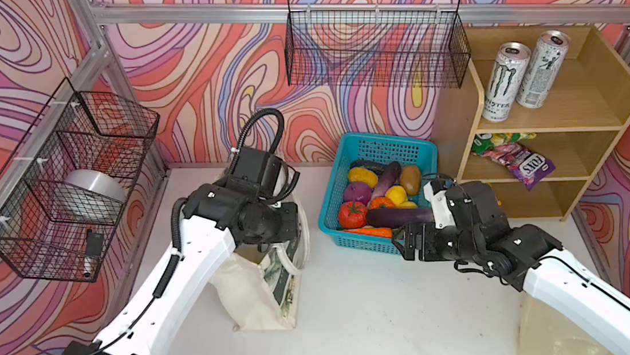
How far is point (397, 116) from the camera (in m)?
1.178
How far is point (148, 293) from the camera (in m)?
0.455
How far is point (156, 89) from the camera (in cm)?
107.9
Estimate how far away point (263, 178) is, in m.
0.618
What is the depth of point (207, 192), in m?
0.547
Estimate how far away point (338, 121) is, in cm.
118.1
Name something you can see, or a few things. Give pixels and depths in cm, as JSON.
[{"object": "orange toy carrot", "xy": [369, 230], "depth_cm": 100.2}, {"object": "teal plastic basket", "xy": [421, 152], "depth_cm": 117.2}, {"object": "green snack packet", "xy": [482, 143], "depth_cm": 97.2}, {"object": "wooden shelf unit", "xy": [510, 139], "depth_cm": 98.3}, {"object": "yellow toy corn", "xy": [357, 174], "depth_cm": 115.7}, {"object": "purple toy onion", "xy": [357, 191], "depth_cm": 108.9}]
